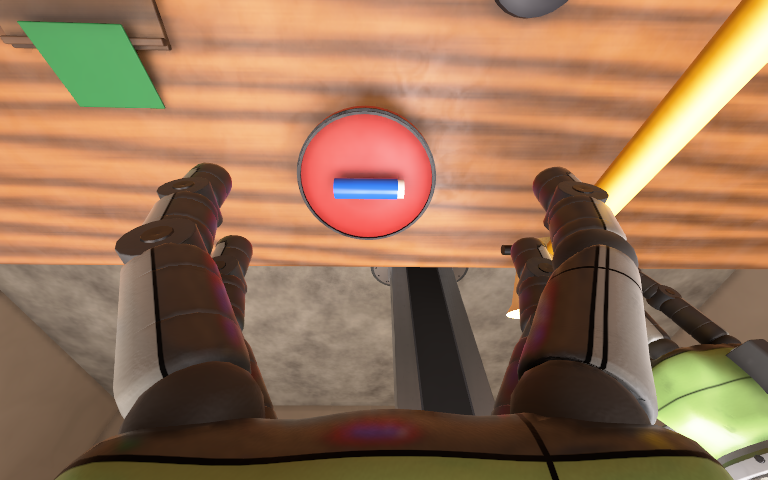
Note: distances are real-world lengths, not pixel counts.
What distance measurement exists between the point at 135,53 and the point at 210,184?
36.9cm

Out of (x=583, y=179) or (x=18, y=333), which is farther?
(x=18, y=333)

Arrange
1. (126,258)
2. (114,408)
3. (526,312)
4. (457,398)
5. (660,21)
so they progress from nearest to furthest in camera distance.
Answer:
(126,258) < (526,312) < (660,21) < (457,398) < (114,408)

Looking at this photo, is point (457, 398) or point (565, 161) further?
point (457, 398)

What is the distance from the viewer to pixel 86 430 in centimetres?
224.2

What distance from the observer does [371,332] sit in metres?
1.976

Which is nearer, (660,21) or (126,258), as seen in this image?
(126,258)

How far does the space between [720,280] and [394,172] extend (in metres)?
2.451

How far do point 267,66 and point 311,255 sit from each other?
11.53 inches

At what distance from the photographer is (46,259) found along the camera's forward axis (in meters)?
0.516

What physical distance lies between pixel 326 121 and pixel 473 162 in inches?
8.61

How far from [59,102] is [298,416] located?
2.754m

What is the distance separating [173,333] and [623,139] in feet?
1.757

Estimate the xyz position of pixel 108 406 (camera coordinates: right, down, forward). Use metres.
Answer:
(-2.356, 1.424, 2.422)

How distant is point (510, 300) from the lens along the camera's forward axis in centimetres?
180.0

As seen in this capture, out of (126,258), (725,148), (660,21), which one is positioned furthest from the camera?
(725,148)

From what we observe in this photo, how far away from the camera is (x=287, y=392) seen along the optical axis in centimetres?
243.2

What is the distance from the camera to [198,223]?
84mm

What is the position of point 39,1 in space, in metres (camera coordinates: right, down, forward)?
(-0.371, -0.257, 0.305)

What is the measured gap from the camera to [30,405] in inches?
74.06

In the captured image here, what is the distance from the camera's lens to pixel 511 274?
5.494ft

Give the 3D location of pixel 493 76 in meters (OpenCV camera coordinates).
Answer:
(0.137, -0.204, 0.354)

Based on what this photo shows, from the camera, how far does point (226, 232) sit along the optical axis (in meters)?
0.484
